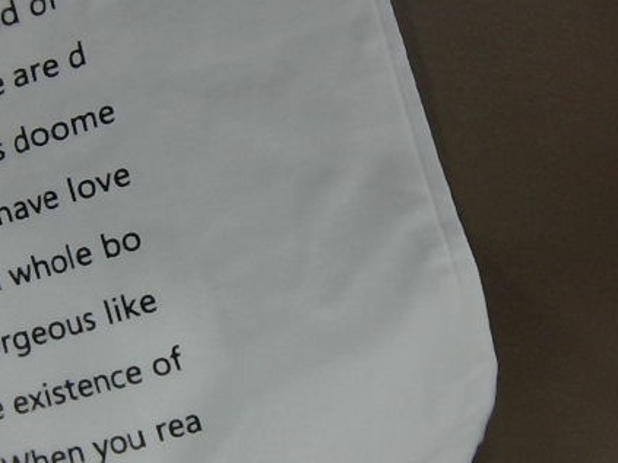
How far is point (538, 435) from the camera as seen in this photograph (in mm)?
220

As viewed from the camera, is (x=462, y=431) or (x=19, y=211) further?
(x=19, y=211)

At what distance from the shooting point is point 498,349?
22.1 cm

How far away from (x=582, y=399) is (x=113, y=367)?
15.7 centimetres

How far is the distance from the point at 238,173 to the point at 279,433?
0.089m

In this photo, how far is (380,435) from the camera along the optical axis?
22.1 cm

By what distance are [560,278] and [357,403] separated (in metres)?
0.077

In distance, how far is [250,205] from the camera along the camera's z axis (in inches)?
9.00

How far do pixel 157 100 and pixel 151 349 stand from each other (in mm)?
86

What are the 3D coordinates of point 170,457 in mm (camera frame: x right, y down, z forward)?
(-48, 78, 232)

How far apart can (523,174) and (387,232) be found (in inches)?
1.87

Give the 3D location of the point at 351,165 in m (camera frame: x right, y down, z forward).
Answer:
(0.014, -0.022, 0.224)

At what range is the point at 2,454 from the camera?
0.790 feet

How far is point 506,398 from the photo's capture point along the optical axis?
221 millimetres

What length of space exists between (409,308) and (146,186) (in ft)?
0.324

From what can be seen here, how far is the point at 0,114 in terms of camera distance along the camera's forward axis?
239 mm

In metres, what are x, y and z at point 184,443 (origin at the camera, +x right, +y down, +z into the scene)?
(-0.043, 0.073, 0.231)

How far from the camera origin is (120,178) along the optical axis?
9.23 inches

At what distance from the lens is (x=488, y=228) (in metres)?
0.221

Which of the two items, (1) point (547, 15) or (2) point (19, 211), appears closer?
(1) point (547, 15)
